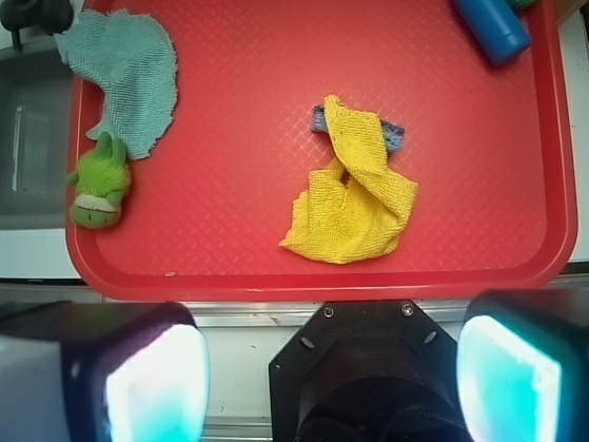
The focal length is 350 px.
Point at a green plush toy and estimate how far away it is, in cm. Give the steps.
Pixel: (99, 177)
Endpoints: (99, 137), (99, 228)
Apparent size = 228 - 137 = 91 px
Physical size ~ 7.4 cm
Depth = focal length * physical size / apparent size = 350 * 7.4 / 91 = 28.5 cm
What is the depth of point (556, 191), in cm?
28.1
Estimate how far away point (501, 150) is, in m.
0.29
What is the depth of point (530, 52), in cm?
30.0
